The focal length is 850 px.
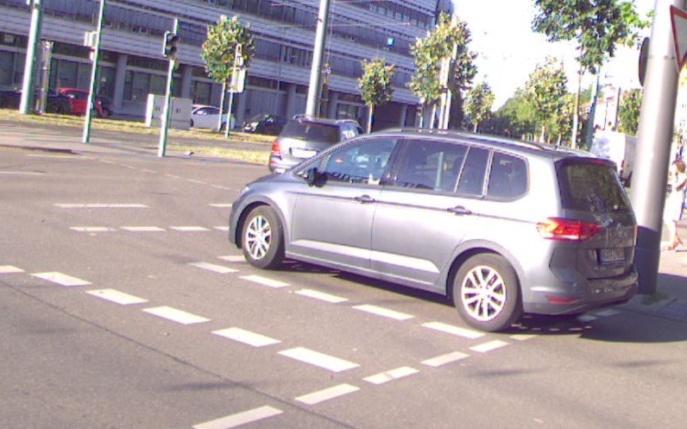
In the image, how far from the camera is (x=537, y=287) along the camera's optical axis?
7.02m

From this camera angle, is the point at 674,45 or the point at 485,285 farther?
the point at 674,45

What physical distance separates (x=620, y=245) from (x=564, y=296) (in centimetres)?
72

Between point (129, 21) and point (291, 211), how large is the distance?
2199 inches

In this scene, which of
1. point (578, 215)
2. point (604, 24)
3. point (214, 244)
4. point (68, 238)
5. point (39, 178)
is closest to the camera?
point (578, 215)

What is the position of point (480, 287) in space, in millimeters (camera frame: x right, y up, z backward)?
(1183, -598, -7292)

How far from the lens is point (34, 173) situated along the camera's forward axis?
53.2 feet

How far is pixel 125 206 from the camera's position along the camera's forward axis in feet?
43.1

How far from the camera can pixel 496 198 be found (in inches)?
287

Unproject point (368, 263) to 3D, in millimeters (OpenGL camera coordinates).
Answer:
(254, -434, -8068)

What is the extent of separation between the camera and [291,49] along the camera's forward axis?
74.0 metres

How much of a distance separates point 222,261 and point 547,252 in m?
3.89

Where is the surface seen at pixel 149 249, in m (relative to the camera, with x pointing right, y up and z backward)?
(-2.06, -0.35, -9.52)

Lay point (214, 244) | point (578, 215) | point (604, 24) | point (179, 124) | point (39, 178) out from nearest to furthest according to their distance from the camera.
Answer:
1. point (578, 215)
2. point (214, 244)
3. point (39, 178)
4. point (604, 24)
5. point (179, 124)

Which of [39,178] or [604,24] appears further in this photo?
[604,24]

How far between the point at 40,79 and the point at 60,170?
23014 millimetres

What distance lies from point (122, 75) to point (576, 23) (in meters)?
45.2

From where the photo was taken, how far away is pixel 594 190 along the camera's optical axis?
6966 millimetres

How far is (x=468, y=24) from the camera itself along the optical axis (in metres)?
35.8

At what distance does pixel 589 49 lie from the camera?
23.1m

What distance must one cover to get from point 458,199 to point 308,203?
1800 mm

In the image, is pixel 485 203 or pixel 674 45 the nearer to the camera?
pixel 485 203

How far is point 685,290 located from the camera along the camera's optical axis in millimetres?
10626
